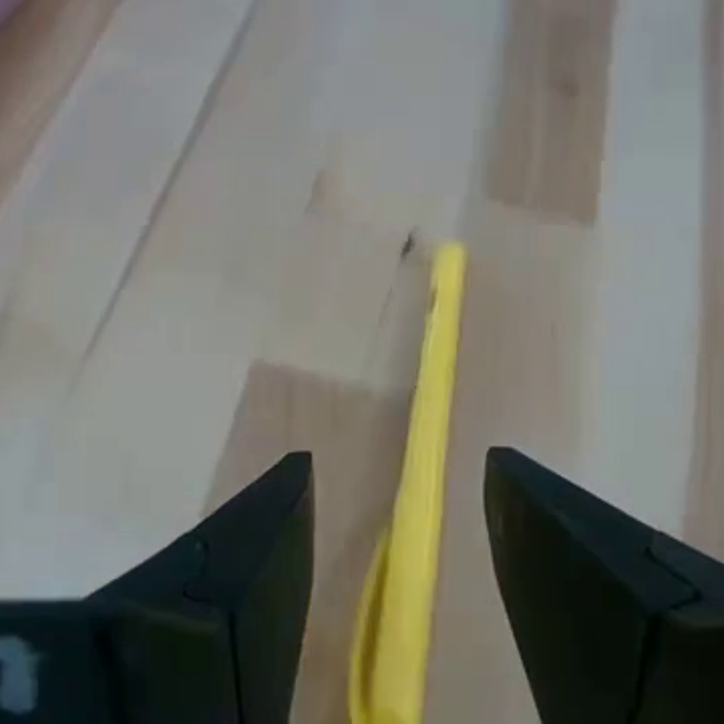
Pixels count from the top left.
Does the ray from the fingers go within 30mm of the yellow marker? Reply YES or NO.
NO
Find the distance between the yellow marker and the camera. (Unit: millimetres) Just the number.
147
